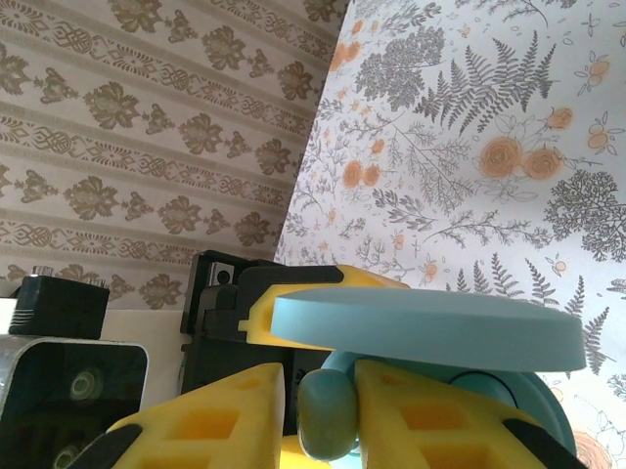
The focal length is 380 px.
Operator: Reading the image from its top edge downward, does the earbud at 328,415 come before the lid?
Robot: no
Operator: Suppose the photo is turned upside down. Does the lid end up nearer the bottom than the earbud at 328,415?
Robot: yes
